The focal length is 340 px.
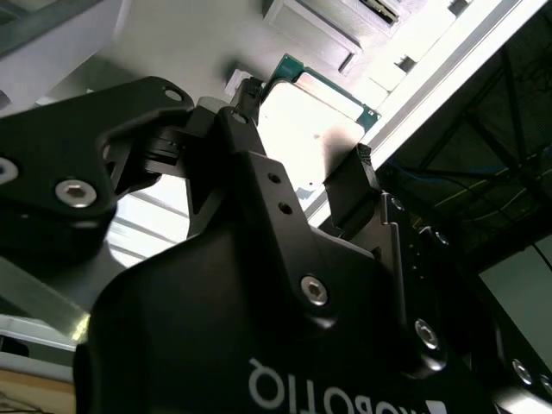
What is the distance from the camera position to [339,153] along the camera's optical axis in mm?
160

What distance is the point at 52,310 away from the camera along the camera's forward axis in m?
0.061

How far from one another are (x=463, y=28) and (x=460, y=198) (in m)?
1.336

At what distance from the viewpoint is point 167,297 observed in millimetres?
62

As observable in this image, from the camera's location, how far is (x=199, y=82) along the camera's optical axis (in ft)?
0.725

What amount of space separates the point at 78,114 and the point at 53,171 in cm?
2.2

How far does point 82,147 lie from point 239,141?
0.139ft

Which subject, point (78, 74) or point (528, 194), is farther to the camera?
point (528, 194)

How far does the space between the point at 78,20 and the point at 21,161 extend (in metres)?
0.113

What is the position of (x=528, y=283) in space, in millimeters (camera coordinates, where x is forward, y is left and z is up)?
(1077, -811, -247)

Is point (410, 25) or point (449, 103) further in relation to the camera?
point (449, 103)

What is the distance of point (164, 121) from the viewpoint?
0.100 meters

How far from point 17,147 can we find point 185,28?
0.534 feet

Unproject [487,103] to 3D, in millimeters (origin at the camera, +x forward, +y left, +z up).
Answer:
(1105, -698, 333)

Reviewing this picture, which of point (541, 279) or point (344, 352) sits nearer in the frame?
point (344, 352)

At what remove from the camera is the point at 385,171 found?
1283 mm

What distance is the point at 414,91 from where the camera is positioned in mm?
232

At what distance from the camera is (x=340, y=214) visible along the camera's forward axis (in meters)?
0.152

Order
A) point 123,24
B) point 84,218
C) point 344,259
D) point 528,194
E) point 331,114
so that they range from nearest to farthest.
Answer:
point 84,218, point 344,259, point 331,114, point 123,24, point 528,194

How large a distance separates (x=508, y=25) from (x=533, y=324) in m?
1.172

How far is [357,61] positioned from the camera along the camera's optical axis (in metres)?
0.205

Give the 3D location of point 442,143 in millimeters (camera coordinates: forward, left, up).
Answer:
(1207, -599, 221)

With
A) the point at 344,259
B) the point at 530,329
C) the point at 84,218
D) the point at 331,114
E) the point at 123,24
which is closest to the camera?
the point at 84,218
